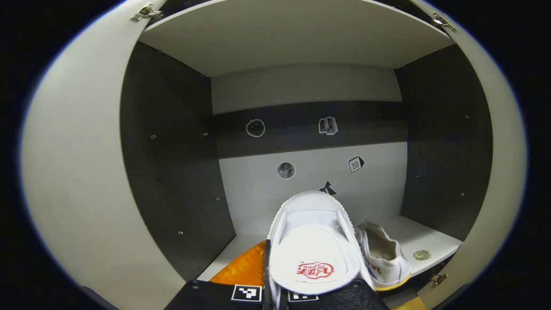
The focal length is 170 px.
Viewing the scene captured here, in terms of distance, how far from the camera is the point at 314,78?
231 mm

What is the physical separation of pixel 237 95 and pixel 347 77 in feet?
0.573

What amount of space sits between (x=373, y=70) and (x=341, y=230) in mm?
283

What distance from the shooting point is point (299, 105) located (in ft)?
0.778

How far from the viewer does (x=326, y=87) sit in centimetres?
23.4

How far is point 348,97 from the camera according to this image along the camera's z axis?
0.235 meters

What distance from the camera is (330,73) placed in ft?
0.751

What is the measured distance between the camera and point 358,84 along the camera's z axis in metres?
0.231

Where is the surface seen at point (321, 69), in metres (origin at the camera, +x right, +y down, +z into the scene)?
(0.071, -0.152, 0.228)

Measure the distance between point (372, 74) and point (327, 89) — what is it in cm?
9.6

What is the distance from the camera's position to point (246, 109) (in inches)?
9.48

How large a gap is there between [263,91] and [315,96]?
0.078 m

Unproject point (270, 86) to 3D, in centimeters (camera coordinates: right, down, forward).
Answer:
(-0.8, -11.6, 23.5)

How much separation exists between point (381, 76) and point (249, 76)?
0.731 feet

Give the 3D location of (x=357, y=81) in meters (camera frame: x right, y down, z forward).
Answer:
(0.130, -0.136, 0.230)

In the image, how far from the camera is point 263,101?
239mm

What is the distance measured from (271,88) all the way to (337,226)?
21.9 cm

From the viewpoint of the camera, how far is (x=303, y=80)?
0.764 feet
